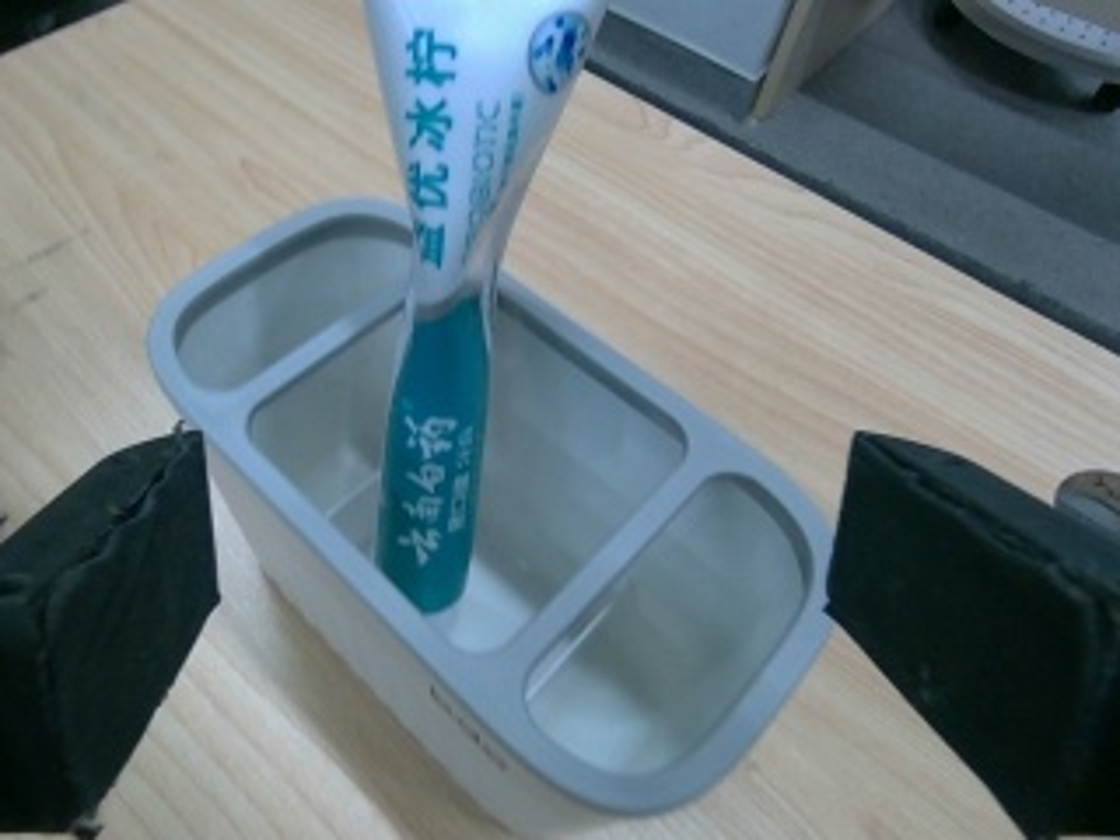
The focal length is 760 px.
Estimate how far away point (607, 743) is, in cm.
22.6
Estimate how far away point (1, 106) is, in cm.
38.2
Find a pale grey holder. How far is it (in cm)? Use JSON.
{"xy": [589, 691], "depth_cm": 23.3}
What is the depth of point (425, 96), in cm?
12.2
